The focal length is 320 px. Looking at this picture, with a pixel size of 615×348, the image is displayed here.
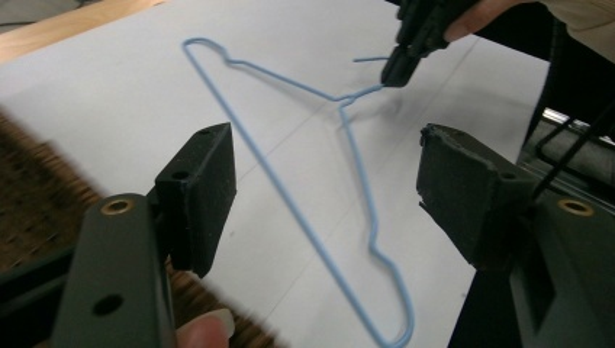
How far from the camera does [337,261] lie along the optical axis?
0.787ft

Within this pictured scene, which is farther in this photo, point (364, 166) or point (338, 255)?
point (364, 166)

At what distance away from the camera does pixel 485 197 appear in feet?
0.26

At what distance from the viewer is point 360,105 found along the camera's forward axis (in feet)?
1.16

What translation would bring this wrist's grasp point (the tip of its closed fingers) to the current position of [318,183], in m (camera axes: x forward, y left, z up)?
(0.175, -0.005, -0.013)

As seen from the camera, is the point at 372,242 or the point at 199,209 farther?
the point at 372,242

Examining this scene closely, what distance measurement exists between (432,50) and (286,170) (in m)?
0.17

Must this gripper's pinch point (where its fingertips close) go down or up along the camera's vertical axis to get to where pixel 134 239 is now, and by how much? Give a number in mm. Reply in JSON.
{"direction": "down", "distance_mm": 18}

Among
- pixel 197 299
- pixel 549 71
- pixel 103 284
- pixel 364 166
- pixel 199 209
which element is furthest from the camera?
pixel 549 71

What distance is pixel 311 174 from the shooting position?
28.8 centimetres

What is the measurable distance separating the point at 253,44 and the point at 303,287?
0.32 meters

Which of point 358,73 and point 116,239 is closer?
point 116,239

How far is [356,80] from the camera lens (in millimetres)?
382

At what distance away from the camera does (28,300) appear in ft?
0.20

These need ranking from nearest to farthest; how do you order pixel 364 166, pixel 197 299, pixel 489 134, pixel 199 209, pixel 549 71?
1. pixel 199 209
2. pixel 197 299
3. pixel 364 166
4. pixel 489 134
5. pixel 549 71

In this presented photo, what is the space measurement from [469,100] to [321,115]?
18.7 centimetres

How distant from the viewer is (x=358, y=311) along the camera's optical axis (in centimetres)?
21.9

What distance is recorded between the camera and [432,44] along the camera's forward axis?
280mm

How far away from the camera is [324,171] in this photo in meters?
0.29

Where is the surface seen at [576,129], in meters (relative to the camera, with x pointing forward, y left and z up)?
(1.194, -1.030, 0.170)

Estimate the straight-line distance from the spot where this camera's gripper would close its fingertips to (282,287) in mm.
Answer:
146

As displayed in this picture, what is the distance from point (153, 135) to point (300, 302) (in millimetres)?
205

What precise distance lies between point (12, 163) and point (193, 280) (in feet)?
0.60

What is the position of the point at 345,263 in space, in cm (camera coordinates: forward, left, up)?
(24.0, -2.9, -6.8)

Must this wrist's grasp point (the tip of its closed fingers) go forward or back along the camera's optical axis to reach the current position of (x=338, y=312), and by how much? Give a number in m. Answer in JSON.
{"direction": "forward", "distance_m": 0.110}

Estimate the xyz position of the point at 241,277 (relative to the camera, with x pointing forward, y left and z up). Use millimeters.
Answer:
(225, 47, -74)

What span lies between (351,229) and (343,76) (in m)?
0.21
